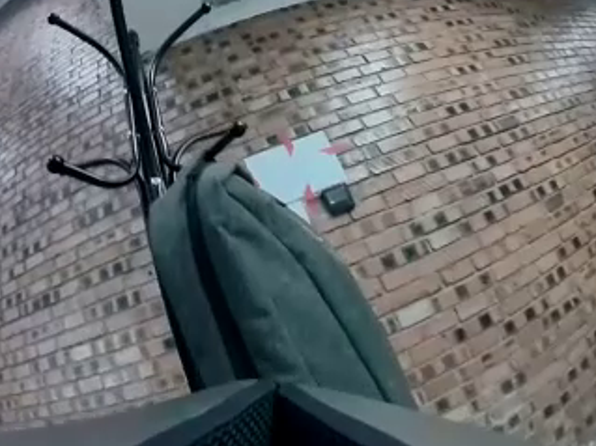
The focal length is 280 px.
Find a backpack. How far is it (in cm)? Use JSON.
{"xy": [269, 293], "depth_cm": 16.2}
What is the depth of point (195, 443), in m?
0.07
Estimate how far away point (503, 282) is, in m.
0.80
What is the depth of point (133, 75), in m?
0.30
